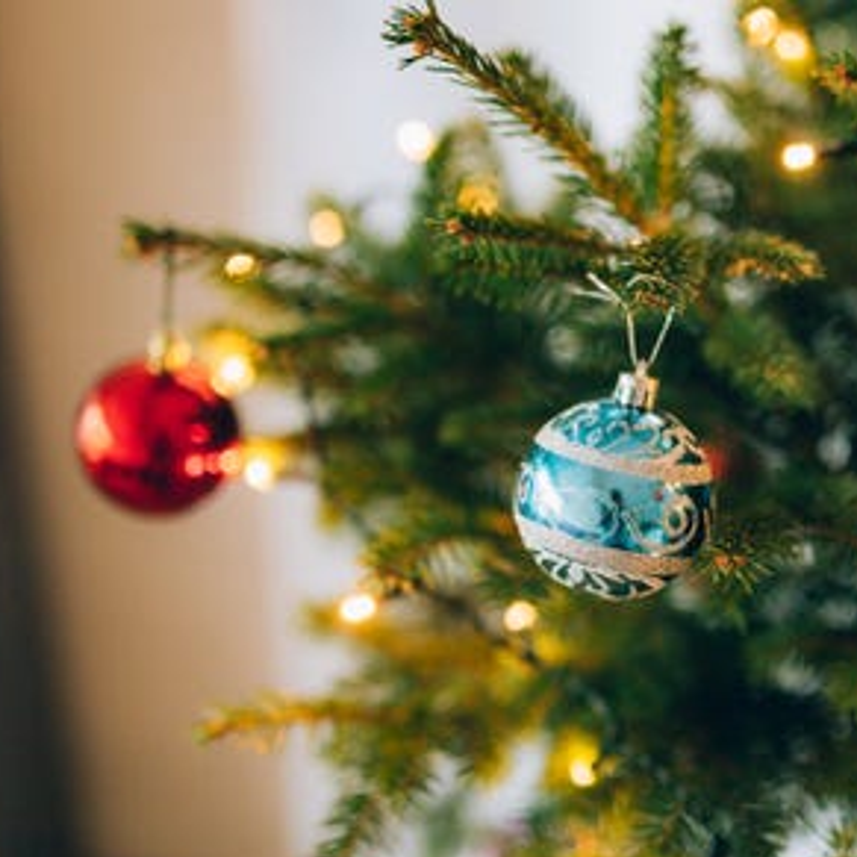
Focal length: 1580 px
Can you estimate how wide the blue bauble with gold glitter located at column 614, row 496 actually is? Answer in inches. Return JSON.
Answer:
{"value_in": 2.3}
